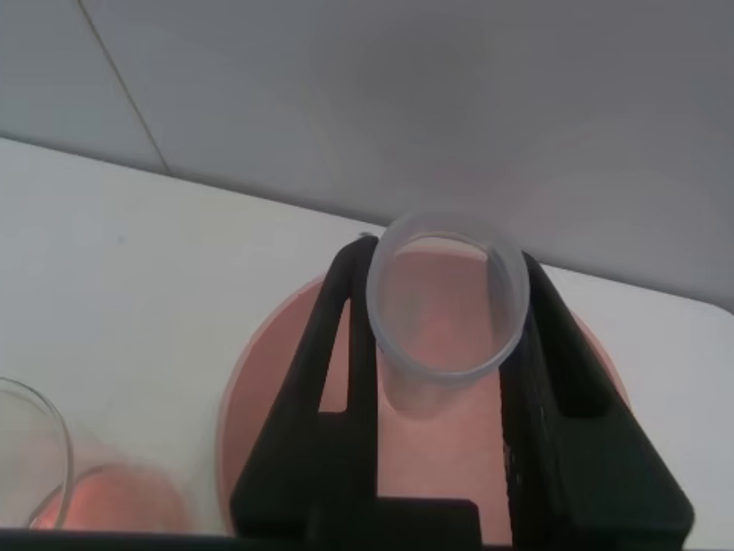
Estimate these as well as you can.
[request] Find the distance between pixel <16, 365> and the camera. Report lengths in inches.
[reply] Approx. 10.9 inches
[request] how far apart pixel <410, 167> and pixel <89, 130>
Report lengths in inches.
[reply] Approx. 8.8 inches
[request] Measure the straight-line distance from pixel <16, 365> to pixel <97, 184>. Report lengths in inches.
[reply] Approx. 5.2 inches
[request] Of pixel <392, 444> and pixel <410, 167>, which lies nearer to the camera?
[reply] Pixel <392, 444>
